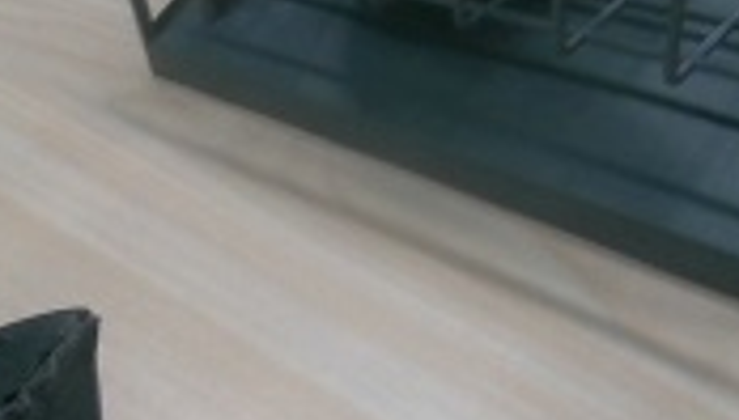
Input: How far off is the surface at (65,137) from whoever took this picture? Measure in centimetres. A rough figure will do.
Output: 30 centimetres.
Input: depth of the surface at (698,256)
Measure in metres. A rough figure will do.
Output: 0.21 metres.
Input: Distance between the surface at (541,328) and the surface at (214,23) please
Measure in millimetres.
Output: 159 millimetres.
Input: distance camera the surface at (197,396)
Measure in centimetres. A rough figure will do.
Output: 21 centimetres.
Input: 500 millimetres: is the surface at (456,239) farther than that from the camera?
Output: No.
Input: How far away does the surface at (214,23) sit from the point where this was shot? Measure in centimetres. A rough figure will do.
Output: 31 centimetres.
